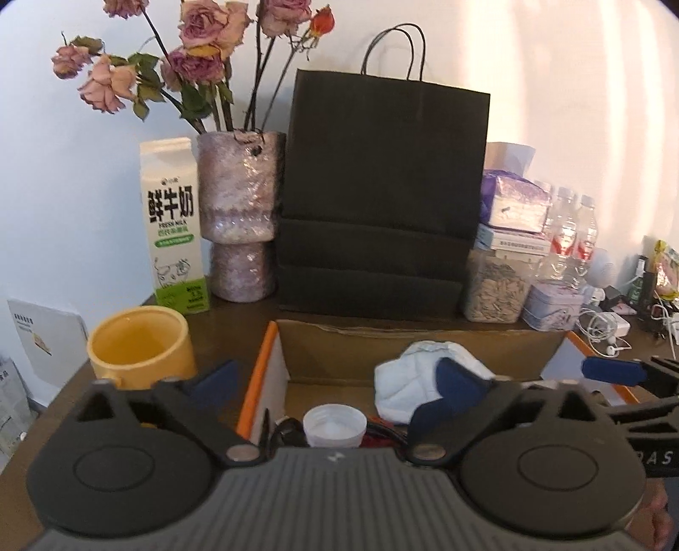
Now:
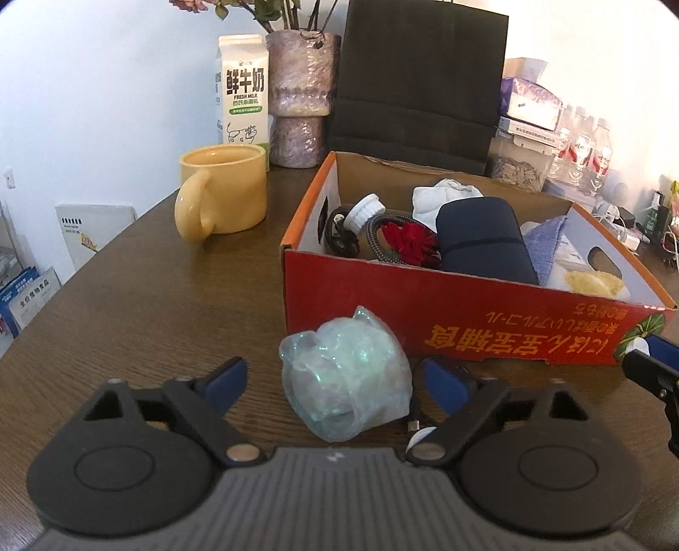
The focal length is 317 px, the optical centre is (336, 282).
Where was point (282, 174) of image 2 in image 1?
[226, 310]
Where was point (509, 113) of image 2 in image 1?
[491, 222]
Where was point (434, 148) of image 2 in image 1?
[401, 273]
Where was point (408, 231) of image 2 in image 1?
hidden
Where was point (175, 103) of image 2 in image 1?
[112, 208]
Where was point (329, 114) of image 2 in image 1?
[274, 238]
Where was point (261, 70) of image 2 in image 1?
[189, 189]
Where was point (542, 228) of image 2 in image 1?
hidden
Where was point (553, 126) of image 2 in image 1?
[539, 227]
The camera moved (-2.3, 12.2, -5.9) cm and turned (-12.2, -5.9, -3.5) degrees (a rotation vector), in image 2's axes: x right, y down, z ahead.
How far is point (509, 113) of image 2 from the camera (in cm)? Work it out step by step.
In image 1: (491, 222)
Lens distortion: too large to triangulate
Depth ≈ 38.1 cm
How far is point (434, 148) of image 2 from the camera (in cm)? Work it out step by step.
In image 1: (401, 273)
Lens distortion: too large to triangulate
Depth ≈ 46.1 cm
